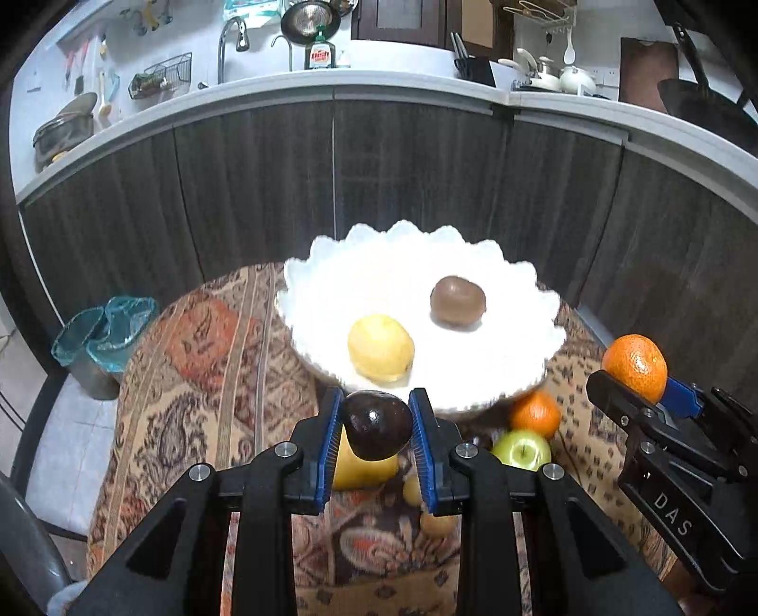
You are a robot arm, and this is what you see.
- Please say whether the lemon at [380, 347] is narrow enough for gripper fingers that open to 3 cm. Format: JSON
- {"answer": false}
- Does sliding the lemon at [380, 347] across to the white scalloped bowl at [388, 272] bring it closer to the camera or take it farther from the camera? Format: JSON
- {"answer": "farther"}
